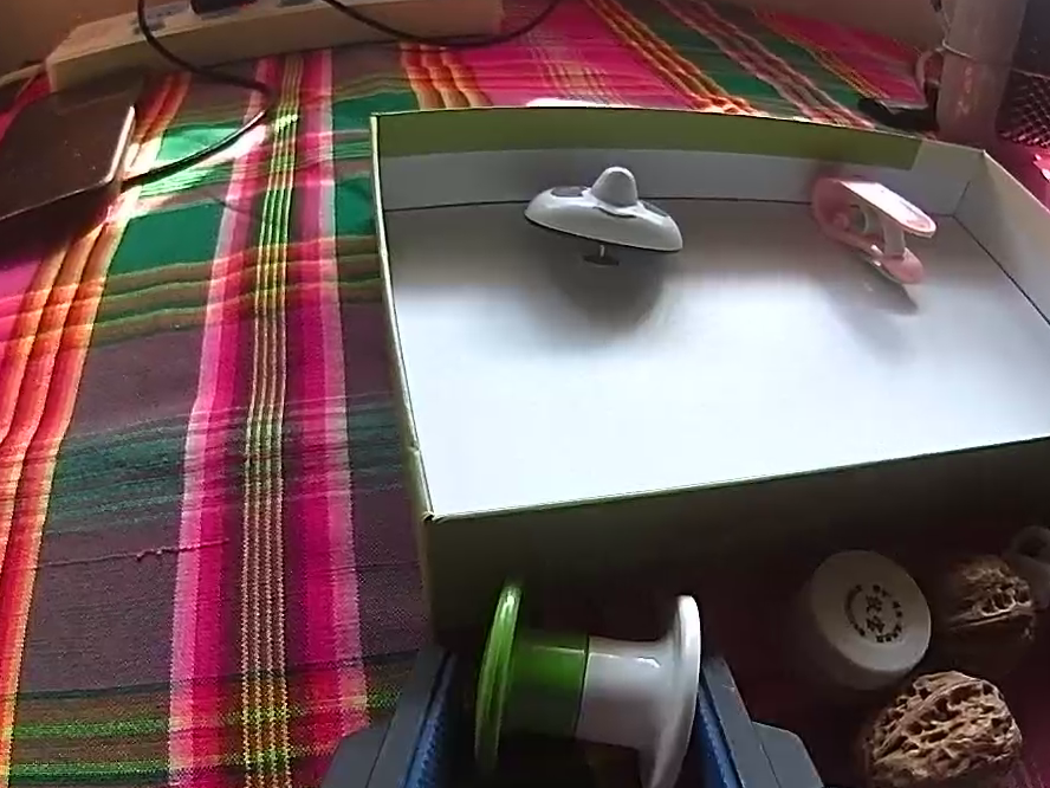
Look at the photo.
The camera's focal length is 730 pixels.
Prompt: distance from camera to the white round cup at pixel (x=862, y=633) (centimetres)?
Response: 12.2 centimetres

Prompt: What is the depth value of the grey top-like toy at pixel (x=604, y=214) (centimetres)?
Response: 18.6 centimetres

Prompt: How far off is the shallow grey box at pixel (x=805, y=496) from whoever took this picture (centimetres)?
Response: 12.6 centimetres

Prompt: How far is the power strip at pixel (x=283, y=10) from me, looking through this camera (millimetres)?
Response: 298 millimetres

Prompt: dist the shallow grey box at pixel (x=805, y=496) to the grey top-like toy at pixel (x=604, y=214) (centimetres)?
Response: 10.1 centimetres

